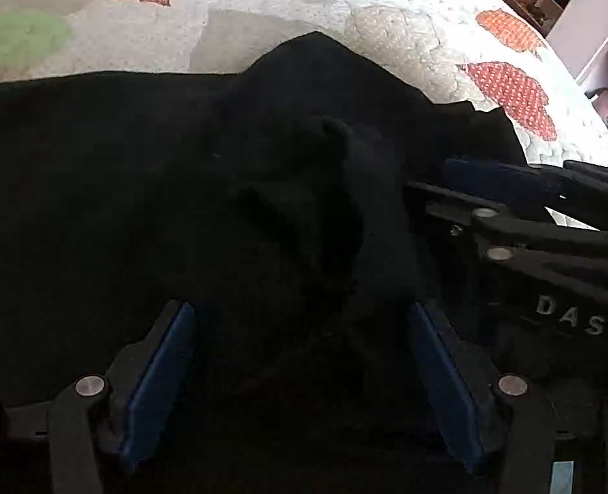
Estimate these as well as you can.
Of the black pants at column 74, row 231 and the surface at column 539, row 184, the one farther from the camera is the surface at column 539, row 184.
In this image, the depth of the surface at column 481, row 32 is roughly 294 mm.
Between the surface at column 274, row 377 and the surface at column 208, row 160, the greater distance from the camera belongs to the surface at column 208, row 160.
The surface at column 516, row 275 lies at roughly 93 mm from the camera.
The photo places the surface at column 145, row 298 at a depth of 108 mm.
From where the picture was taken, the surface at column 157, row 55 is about 186 mm away.
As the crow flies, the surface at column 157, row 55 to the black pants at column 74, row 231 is 125 mm.
